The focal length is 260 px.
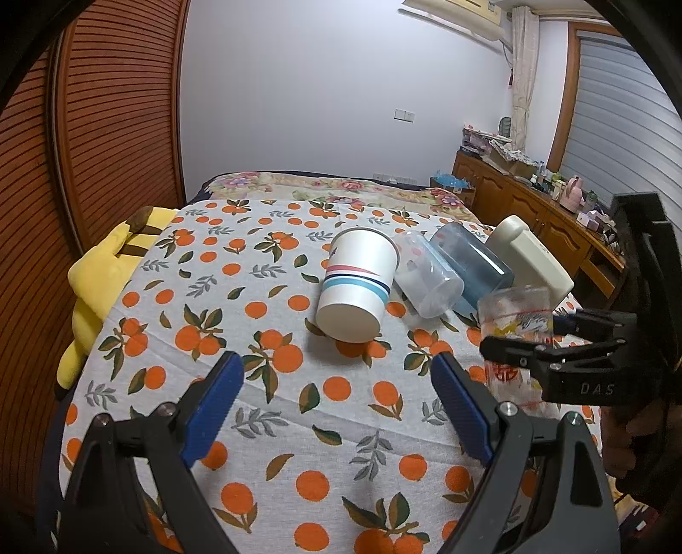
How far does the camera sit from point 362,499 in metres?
0.122

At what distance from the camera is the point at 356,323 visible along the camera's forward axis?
0.651 ft

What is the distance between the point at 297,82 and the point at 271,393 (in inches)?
85.58

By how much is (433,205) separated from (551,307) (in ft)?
3.828

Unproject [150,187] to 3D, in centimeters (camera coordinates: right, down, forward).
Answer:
(-73.3, -37.5, 77.6)

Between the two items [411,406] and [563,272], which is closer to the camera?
[411,406]

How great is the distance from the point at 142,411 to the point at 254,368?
3.93 inches

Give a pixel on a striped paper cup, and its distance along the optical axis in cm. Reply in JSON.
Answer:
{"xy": [356, 285], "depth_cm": 19.7}

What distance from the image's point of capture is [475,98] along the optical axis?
1.716 metres

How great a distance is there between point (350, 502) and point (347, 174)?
2329 mm

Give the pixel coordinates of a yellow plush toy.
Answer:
[102, 281]

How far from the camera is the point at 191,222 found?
13.12 inches

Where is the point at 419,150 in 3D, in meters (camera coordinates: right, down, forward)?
(0.728, -1.204, 2.071)

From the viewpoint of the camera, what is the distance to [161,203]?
0.882m

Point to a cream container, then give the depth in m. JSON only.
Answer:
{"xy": [531, 264], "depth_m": 0.271}

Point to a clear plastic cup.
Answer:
(426,281)

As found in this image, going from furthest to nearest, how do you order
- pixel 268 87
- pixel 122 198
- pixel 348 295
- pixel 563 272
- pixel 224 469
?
pixel 268 87, pixel 122 198, pixel 563 272, pixel 348 295, pixel 224 469

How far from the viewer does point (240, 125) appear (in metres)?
1.736

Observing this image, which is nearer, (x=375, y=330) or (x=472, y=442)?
(x=472, y=442)

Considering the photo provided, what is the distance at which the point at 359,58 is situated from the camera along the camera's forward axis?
4.859ft

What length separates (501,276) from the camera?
23.8 centimetres

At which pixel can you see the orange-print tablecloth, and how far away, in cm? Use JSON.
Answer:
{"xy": [264, 409], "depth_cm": 16.3}

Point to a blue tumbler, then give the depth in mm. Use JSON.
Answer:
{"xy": [473, 272], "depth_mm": 256}
